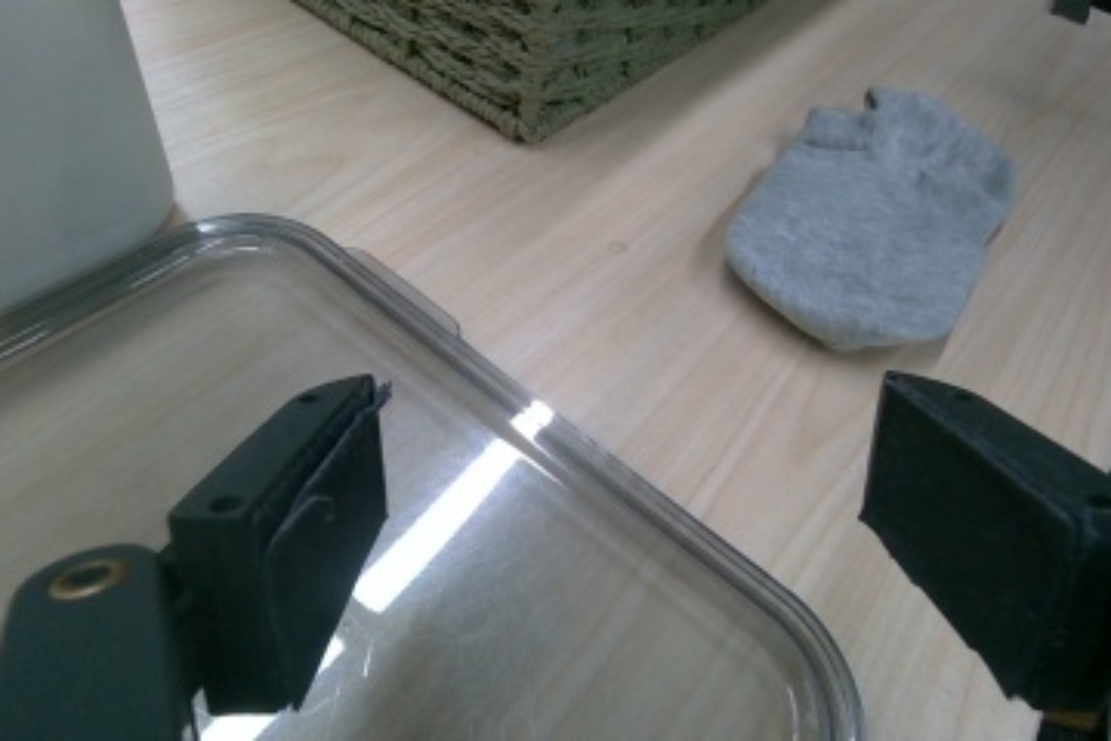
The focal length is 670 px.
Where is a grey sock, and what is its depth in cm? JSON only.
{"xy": [871, 211], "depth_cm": 23.4}
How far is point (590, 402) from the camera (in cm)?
17.5
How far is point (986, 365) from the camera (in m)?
0.207
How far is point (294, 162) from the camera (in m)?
0.210
